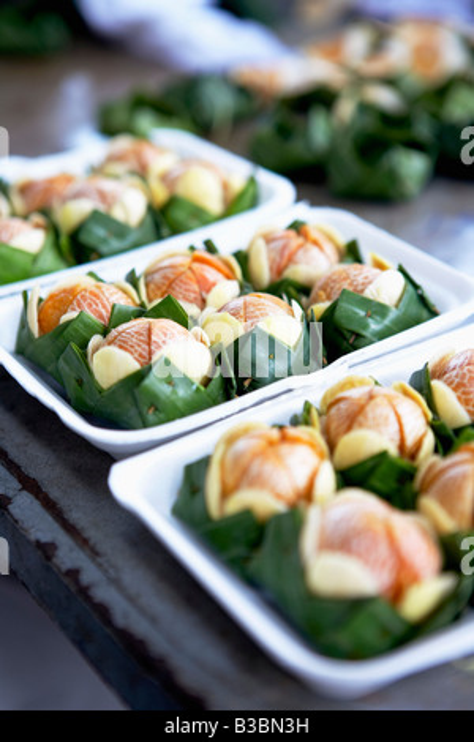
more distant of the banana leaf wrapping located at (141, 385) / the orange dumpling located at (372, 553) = The banana leaf wrapping.
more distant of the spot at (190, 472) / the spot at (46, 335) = The spot at (46, 335).
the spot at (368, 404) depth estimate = 563 millimetres.
